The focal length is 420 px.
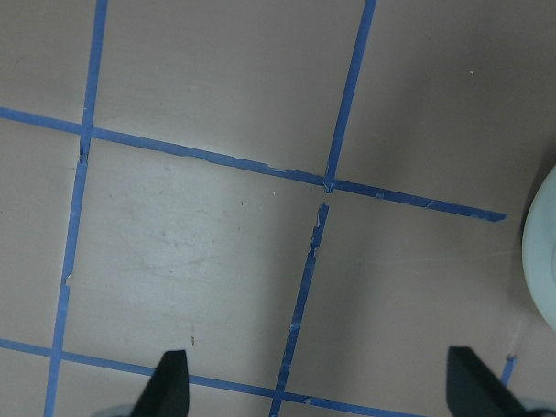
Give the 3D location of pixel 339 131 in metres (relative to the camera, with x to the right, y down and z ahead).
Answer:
(0.059, -0.074, 0.408)

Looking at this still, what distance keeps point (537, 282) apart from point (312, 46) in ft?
1.010

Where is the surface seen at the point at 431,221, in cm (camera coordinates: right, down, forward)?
(15.4, 1.3, 42.6)

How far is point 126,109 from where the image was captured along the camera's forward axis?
0.402 metres

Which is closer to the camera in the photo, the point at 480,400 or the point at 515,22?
the point at 480,400

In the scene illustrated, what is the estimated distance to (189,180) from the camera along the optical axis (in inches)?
16.34

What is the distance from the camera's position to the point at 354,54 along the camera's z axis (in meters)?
0.394

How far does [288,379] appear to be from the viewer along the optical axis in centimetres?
45.8

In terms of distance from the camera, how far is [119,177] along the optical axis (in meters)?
0.414

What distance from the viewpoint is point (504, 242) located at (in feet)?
1.413

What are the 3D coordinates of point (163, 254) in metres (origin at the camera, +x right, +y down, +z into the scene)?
(-0.115, 0.046, 0.429)

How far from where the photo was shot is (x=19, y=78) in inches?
15.55

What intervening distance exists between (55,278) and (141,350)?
4.53 inches

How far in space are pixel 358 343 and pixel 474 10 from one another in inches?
13.57

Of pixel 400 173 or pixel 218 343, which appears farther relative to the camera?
pixel 218 343

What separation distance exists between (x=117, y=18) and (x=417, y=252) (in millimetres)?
363

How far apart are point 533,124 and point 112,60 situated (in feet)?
1.328

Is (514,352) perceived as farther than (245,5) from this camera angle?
Yes

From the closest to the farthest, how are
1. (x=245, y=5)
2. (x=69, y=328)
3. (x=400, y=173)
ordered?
(x=245, y=5) → (x=400, y=173) → (x=69, y=328)

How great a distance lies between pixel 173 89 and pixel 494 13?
0.305 metres

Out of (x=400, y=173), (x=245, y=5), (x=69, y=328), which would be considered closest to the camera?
(x=245, y=5)

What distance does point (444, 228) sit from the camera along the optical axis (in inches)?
16.82

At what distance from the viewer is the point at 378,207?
42.2cm
